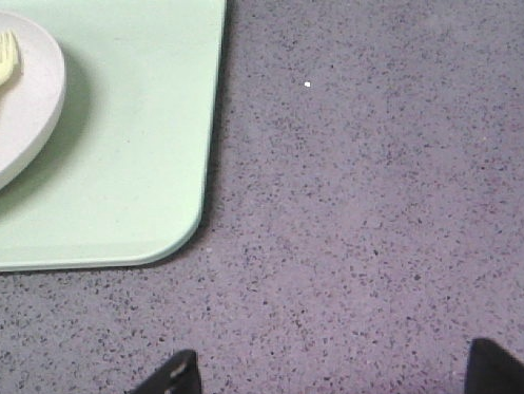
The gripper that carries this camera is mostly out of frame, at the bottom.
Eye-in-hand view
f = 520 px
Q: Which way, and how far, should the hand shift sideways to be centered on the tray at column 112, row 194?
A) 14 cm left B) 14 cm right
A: A
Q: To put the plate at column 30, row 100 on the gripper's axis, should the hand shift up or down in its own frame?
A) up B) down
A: A
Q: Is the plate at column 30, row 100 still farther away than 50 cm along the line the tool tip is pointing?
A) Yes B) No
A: B
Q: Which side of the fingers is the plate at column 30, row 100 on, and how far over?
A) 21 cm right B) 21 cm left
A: B
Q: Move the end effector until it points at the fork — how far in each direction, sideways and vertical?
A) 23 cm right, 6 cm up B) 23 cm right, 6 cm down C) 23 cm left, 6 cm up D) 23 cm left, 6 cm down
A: C
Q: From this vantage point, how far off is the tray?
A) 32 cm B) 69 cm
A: A
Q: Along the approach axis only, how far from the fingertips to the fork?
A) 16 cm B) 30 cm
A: B
